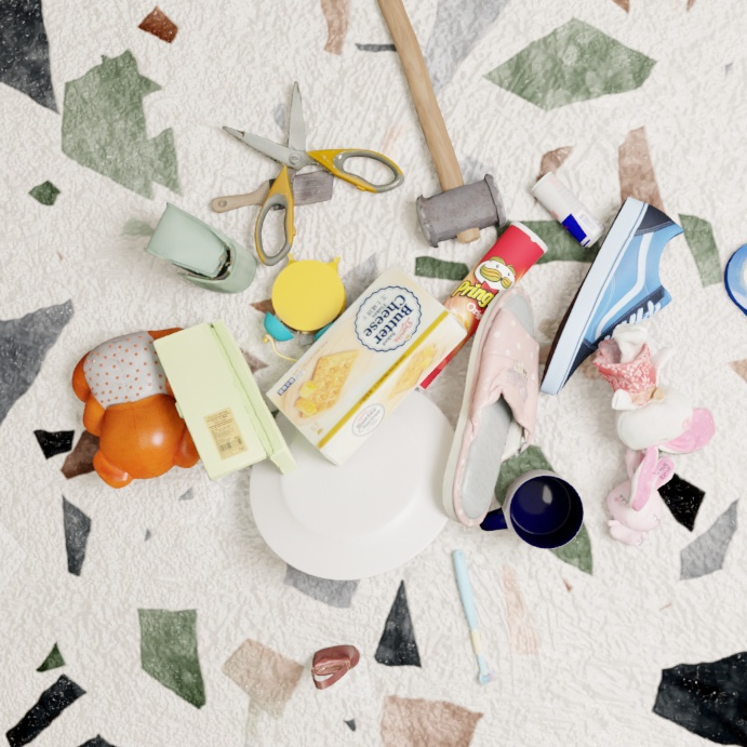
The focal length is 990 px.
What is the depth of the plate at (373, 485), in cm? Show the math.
Edges: (249, 485), (442, 485)
True size across the line of sight ≈ 21.3 cm
Size in the image = 442 − 249 = 193 px
Distance from the camera = focal length × true size / size in the image = 990 × 21.3 / 193 = 109.3 cm
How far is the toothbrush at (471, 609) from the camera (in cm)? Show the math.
Edges: (455, 549), (486, 684)
True size across the line of sight ≈ 15.8 cm
Size in the image = √((486 − 455)² + (684 − 549)²) = 139 px
Distance from the camera = focal length × true size / size in the image = 990 × 15.8 / 139 = 112.5 cm
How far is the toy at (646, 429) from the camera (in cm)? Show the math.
Edges: (623, 324), (663, 485)
True size across the line of sight ≈ 17.8 cm
Size in the image = √((663 − 623)² + (485 − 324)²) = 166 px
Distance from the camera = focal length × true size / size in the image = 990 × 17.8 / 166 = 106.2 cm
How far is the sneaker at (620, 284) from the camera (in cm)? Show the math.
Edges: (648, 203), (551, 395)
True size across the line of sight ≈ 23.8 cm
Size in the image = √((648 − 551)² + (395 − 203)²) = 215 px
Distance from the camera = focal length × true size / size in the image = 990 × 23.8 / 215 = 109.6 cm
